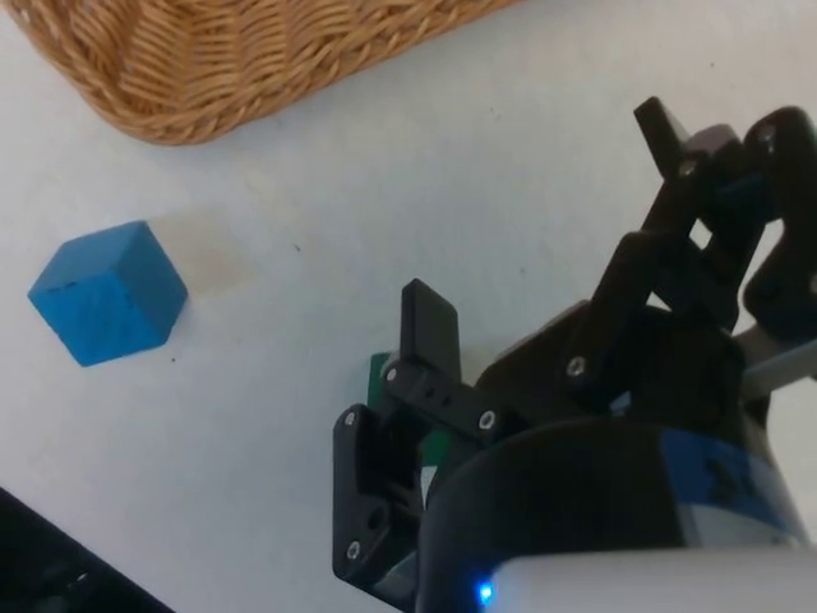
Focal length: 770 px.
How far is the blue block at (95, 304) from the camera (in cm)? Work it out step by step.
Actual span ≈ 6.7 cm
Endpoints: (55, 330), (168, 259)
Span in pixels = √((168 − 55)² + (330 − 259)²) = 133 px
Depth = focal length × actual span / span in pixels = 770 × 6.7 / 133 = 38.8 cm
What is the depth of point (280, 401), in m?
0.484
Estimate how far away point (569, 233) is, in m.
0.411
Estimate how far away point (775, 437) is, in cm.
49.8
